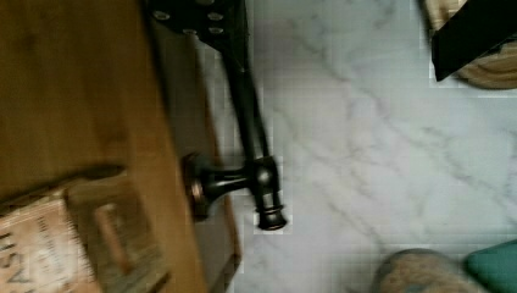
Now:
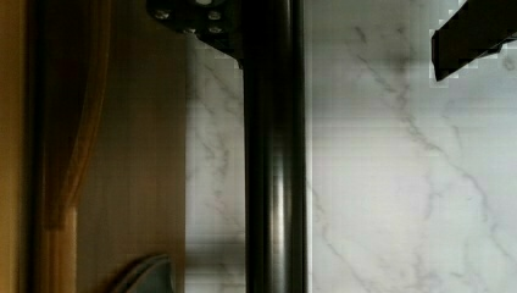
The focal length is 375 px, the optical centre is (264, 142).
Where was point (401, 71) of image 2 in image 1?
[319, 41]
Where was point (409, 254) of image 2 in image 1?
[343, 141]
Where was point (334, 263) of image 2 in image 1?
[304, 154]
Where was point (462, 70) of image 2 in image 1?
[352, 32]
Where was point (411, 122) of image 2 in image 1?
[330, 68]
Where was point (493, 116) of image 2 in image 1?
[374, 55]
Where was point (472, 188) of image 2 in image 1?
[370, 97]
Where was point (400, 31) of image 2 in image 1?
[313, 17]
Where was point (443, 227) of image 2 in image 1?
[358, 122]
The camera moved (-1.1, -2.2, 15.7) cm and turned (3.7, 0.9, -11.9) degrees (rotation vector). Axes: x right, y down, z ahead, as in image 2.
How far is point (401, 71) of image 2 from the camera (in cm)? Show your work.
In image 1: (319, 41)
Lens distortion: small
Without the rotation = (319, 41) rotated by (-3.7, -0.9, 11.9) degrees = (329, 79)
Disparity in x = 329 - 401 = -72 px
Pixels from centre = 329 - 264 = 65 px
Depth = (focal length · move right - pixels from centre · move ahead) / disparity = (375 · (-1.1) - 65 · 15.7) / (-72) = (-412.5 - 1020.5) / (-72) = -1433 / (-72) = 19.9 cm
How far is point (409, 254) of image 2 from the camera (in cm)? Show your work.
In image 1: (343, 141)
Lens distortion: small
Without the rotation = (343, 141) rotated by (-3.7, -0.9, 11.9) degrees = (333, 181)
Disparity in x = 333 - 409 = -76 px
Pixels from centre = 333 - 264 = 69 px
Depth = (focal length · move right - pixels from centre · move ahead) / disparity = (375 · (-1.1) - 69 · 15.7) / (-76) = (-412.5 - 1083.3) / (-76) = -1495.8 / (-76) = 19.7 cm
